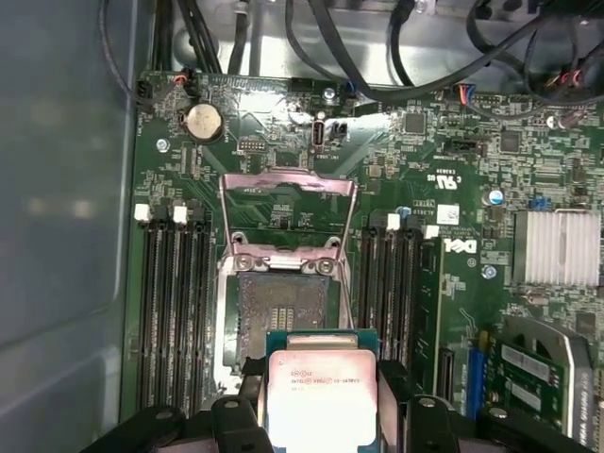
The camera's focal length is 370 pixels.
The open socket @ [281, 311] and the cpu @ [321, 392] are 7.7 centimeters apart.
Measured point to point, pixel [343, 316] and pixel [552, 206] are 14.3 centimeters apart.
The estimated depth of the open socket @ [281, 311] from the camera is 21.5 centimeters.
